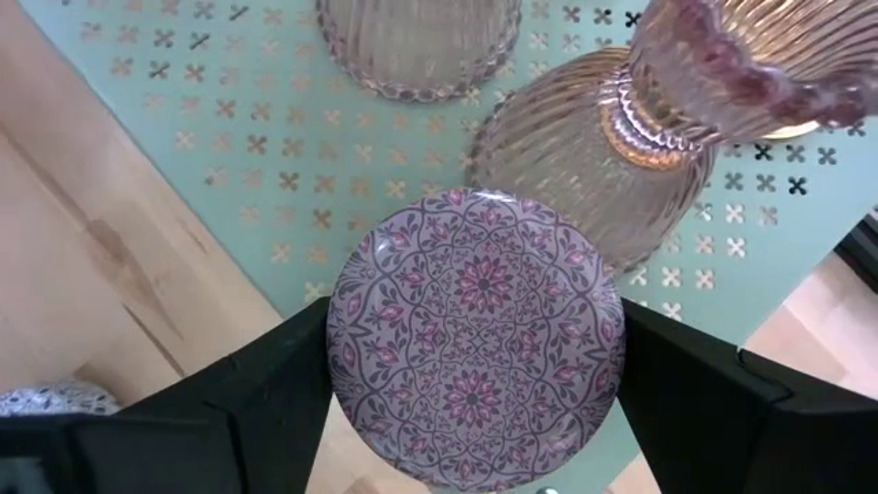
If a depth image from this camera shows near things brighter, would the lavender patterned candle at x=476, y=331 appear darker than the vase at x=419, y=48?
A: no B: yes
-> A
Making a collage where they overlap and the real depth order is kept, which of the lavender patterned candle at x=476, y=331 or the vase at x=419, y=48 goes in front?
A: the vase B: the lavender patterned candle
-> B
